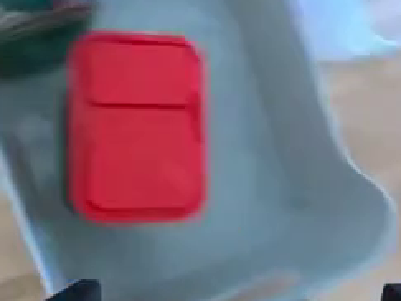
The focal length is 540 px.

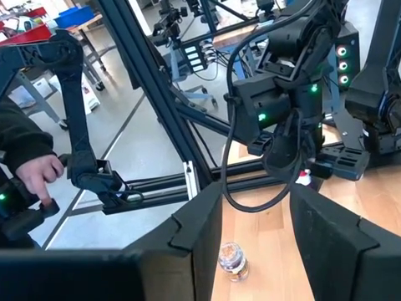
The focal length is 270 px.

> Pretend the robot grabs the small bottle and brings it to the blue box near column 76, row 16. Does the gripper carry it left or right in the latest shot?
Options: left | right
left
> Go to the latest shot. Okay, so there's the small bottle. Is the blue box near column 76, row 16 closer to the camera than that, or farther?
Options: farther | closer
farther
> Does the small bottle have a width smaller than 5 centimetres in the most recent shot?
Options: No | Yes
Yes
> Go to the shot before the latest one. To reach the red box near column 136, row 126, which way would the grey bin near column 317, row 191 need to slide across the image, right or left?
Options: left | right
left
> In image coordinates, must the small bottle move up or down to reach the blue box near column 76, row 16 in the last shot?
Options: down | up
up
